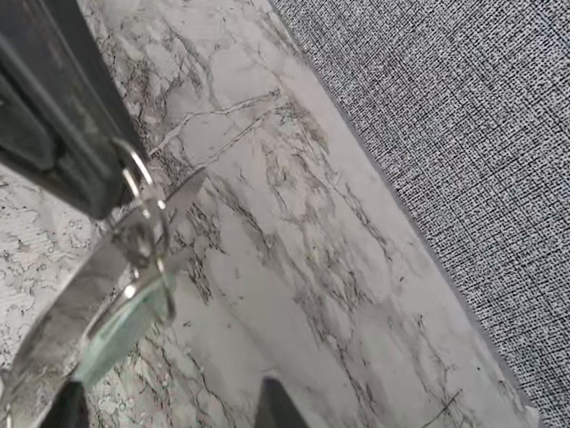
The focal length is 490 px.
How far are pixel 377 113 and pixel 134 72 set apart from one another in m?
0.35

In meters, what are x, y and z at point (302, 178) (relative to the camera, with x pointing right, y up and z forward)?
(0.016, 0.044, 0.618)

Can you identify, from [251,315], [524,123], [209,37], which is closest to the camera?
[251,315]

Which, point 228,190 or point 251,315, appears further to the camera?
point 228,190

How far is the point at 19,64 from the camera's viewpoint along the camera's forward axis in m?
0.07

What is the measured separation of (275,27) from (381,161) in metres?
0.25

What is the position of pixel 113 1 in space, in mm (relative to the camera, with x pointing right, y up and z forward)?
(-226, 262, 583)

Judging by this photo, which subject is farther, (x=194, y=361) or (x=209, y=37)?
(x=209, y=37)

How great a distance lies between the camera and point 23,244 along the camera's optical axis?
39.5cm

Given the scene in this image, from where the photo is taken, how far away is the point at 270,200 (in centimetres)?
57.3

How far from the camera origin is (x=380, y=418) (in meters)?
0.52

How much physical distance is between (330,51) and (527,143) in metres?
0.29

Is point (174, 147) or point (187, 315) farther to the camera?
point (174, 147)

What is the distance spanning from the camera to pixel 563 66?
0.57m

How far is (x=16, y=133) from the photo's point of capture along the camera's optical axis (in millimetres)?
85

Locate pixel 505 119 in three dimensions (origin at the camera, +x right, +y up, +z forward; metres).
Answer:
(0.244, 0.108, 0.622)

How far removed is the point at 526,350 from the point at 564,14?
35.4 cm

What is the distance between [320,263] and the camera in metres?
0.57

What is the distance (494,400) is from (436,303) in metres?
0.10

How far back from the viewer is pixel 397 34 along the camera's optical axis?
0.68 m

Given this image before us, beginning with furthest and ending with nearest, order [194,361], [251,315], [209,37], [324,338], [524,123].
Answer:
[209,37], [524,123], [324,338], [251,315], [194,361]

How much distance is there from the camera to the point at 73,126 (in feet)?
0.24

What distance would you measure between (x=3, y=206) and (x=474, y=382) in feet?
1.71
